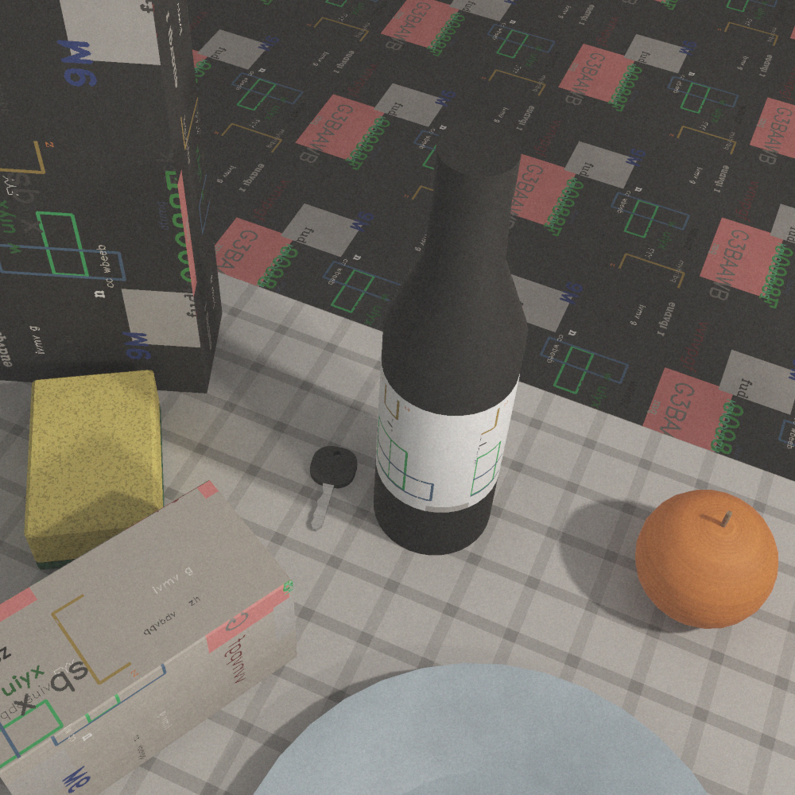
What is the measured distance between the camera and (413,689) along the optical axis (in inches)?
19.62

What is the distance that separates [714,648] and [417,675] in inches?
5.68

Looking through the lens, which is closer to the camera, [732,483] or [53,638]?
[53,638]

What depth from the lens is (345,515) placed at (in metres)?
0.568

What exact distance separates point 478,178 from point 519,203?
124.9cm

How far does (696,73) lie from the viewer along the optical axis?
181.8 cm

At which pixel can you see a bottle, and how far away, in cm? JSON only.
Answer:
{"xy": [451, 352], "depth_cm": 44.0}

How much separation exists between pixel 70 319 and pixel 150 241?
7.6 cm

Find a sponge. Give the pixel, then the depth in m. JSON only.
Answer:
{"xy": [91, 462], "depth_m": 0.541}

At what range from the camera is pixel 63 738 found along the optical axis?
1.387 feet

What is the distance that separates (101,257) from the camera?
1.743 feet

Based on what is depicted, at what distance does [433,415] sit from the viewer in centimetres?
46.7

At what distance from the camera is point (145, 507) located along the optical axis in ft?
1.729

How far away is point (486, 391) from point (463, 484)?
0.067 metres

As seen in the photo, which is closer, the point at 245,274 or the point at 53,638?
the point at 53,638

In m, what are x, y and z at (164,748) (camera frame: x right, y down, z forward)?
(-0.102, 0.153, 0.490)

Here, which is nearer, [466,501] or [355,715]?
[355,715]

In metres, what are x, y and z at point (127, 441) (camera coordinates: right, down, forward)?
(-0.132, 0.022, 0.550)

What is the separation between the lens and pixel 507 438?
1.976 ft
